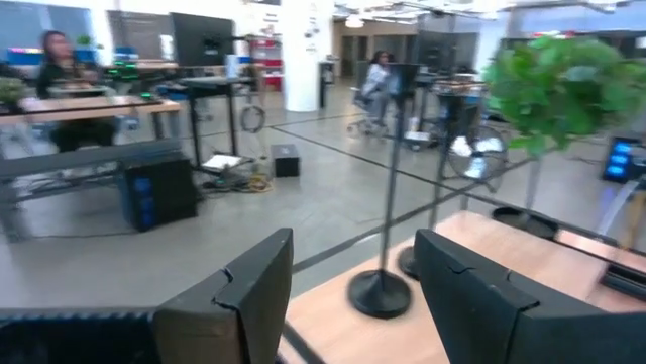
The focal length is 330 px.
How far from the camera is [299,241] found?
2299mm

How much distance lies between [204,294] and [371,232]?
237.5 centimetres

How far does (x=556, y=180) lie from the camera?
3.335 metres

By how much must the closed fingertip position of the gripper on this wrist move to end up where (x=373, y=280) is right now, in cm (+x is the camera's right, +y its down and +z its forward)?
(4.0, 8.1, 23.1)

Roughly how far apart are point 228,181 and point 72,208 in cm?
128.7

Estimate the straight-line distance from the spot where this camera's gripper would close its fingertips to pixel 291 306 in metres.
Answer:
0.245

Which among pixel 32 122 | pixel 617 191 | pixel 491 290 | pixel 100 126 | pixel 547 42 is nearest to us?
pixel 491 290

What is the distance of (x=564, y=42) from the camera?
0.466 m

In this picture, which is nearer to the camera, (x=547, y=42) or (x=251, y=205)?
(x=547, y=42)

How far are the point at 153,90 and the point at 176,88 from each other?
0.636ft

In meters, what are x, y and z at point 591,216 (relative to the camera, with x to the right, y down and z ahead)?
(2.188, 0.267, 2.663)

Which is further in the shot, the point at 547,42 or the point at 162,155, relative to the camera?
the point at 162,155

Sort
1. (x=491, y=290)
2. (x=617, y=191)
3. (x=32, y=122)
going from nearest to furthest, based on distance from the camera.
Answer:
(x=491, y=290), (x=32, y=122), (x=617, y=191)

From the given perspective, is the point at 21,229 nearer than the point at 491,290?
No

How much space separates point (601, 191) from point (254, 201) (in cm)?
323.8

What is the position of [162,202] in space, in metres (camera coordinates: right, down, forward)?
(-1.235, 0.137, 2.447)

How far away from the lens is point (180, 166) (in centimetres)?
246.7

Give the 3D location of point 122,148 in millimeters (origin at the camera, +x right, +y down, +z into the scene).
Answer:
(-1537, -274, 2450)

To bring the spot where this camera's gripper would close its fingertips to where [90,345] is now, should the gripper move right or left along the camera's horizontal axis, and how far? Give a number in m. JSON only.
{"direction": "left", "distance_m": 0.036}

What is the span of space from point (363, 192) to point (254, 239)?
115.3 centimetres

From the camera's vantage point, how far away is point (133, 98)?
2578mm

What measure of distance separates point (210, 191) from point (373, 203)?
150.5 cm

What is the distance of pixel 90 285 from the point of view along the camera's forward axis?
6.069ft

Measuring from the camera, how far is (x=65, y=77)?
2421mm

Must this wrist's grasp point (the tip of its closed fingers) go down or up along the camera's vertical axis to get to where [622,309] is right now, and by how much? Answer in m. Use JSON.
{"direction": "down", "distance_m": 0.191}

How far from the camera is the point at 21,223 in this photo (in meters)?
2.428

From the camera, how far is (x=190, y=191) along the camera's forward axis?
257.1 centimetres
